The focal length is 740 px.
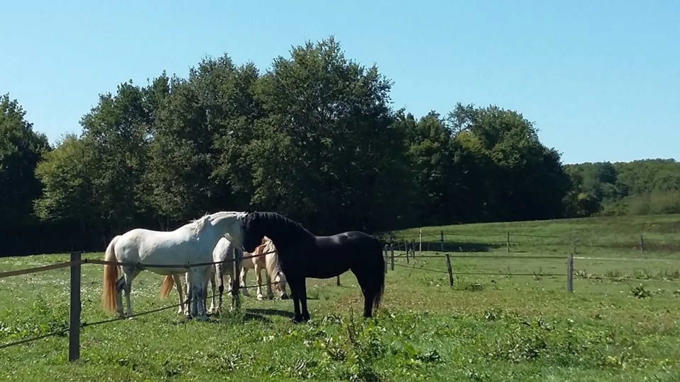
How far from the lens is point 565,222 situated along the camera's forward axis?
202ft

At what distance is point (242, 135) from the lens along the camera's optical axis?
50.5m

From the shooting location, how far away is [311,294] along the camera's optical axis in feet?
61.9

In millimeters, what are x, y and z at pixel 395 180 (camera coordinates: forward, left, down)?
(50062, -3754, -684)

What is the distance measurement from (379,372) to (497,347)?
1930 millimetres

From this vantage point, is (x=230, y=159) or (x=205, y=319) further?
(x=230, y=159)

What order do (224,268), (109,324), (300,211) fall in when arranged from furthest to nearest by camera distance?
(300,211), (224,268), (109,324)

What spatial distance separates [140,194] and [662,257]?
3848 cm

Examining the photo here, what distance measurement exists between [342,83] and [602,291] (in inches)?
1181

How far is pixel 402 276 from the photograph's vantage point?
88.8 feet

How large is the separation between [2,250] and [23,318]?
2072 inches

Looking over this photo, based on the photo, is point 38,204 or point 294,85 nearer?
point 294,85

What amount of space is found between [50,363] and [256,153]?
39330 mm

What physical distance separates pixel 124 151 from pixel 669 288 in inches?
1926

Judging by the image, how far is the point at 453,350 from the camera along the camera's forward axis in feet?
30.8

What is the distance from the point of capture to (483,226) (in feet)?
204

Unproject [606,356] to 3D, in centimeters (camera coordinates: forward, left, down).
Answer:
(902, -326, 202)

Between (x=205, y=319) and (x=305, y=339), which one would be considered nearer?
(x=305, y=339)

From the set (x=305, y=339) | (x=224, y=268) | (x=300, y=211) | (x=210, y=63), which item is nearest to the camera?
(x=305, y=339)

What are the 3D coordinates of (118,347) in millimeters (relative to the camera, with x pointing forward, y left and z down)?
(9898, 2967, 2104)

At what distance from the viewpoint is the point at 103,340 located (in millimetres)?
10648

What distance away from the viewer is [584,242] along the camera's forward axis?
50188mm

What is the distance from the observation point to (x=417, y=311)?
14656 mm
